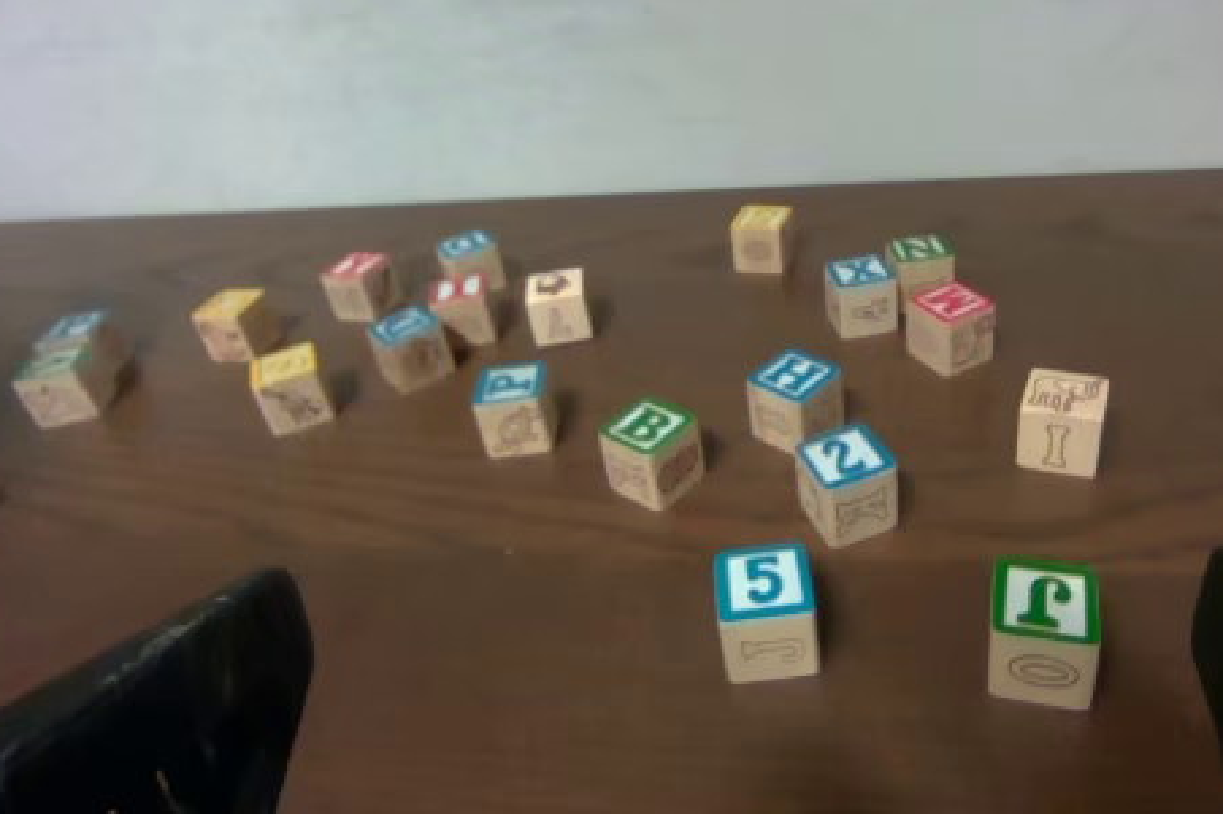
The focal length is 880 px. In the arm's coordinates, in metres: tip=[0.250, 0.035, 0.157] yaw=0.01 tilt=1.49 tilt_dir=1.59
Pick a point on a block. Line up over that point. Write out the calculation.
Block: at (769, 626)
Spot straight below the gripper: below the picture
Error right in the picture: about -0.006 m
Error up in the picture: about 0.122 m
Picture right, in the arm's axes = (cos(yaw), sin(yaw)) = (cos(0.01), sin(0.01)) = (1.000, 0.010)
Picture up, in the arm's axes = (-sin(yaw), cos(yaw)) = (-0.010, 1.000)
Move = error right * picture right + error up * picture up = -0.006 * (1.000, 0.010) + 0.122 * (-0.010, 1.000) = (-0.007, 0.122) m
Target = tip + move = (0.250, 0.035) + (-0.007, 0.122) = (0.243, 0.157) m
Length of the move = sqrt((-0.007)^2 + 0.122^2) = 0.122 m
Already lined up (within 0.02 m)? 0.122 >= 0.02, so no
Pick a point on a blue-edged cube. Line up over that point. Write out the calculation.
Blue-edged cube: at (799, 382)
Spot straight below the gripper: below the picture
Error right in the picture: about 0.011 m
Error up in the picture: about 0.238 m
Picture right, in the arm's axes = (cos(yaw), sin(yaw)) = (cos(0.01), sin(0.01)) = (1.000, 0.010)
Picture up, in the arm's axes = (-sin(yaw), cos(yaw)) = (-0.010, 1.000)
Move = error right * picture right + error up * picture up = 0.011 * (1.000, 0.010) + 0.238 * (-0.010, 1.000) = (0.009, 0.238) m
Target = tip + move = (0.250, 0.035) + (0.009, 0.238) = (0.259, 0.273) m
Length of the move = sqrt(0.009^2 + 0.238^2) = 0.238 m
Already lined up (within 0.02 m)? 0.238 >= 0.02, so no
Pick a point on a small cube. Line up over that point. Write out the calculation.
Small cube: at (1062, 409)
Spot straight below the gripper: below the picture
Error right in the picture: about 0.108 m
Error up in the picture: about 0.208 m
Picture right, in the arm's axes = (cos(yaw), sin(yaw)) = (cos(0.01), sin(0.01)) = (1.000, 0.010)
Picture up, in the arm's axes = (-sin(yaw), cos(yaw)) = (-0.010, 1.000)
Move = error right * picture right + error up * picture up = 0.108 * (1.000, 0.010) + 0.208 * (-0.010, 1.000) = (0.106, 0.209) m
Target = tip + move = (0.250, 0.035) + (0.106, 0.209) = (0.356, 0.244) m
Length of the move = sqrt(0.106^2 + 0.209^2) = 0.234 m
Already lined up (within 0.02 m)? 0.234 >= 0.02, so no
